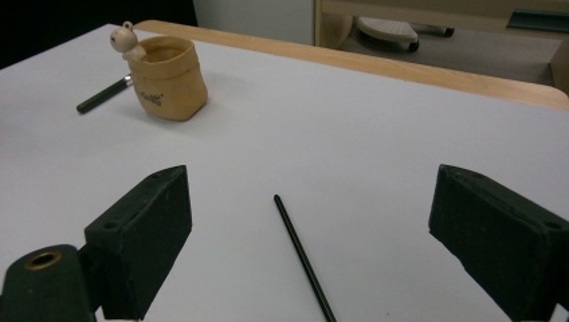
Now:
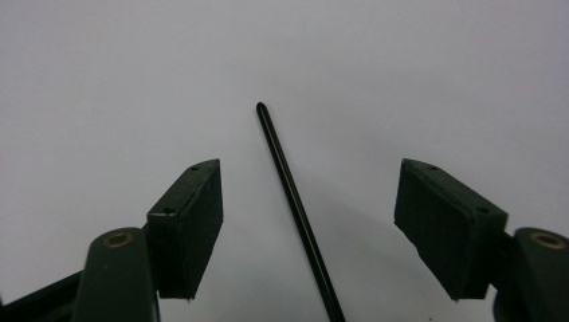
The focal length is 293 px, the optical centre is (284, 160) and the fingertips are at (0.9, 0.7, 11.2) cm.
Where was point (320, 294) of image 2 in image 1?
[324, 319]
